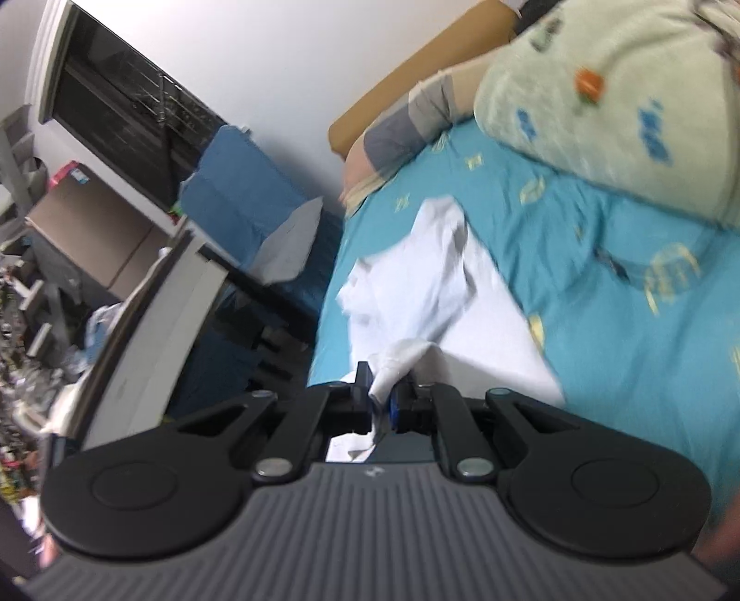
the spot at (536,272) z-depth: 15.5 inches
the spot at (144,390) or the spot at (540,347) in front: the spot at (540,347)
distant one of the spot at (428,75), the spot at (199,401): the spot at (199,401)
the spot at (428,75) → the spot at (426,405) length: 45.1 inches
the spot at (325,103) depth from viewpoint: 48.1 inches
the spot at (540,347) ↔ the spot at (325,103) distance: 49.3 inches
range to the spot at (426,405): 3.5 inches
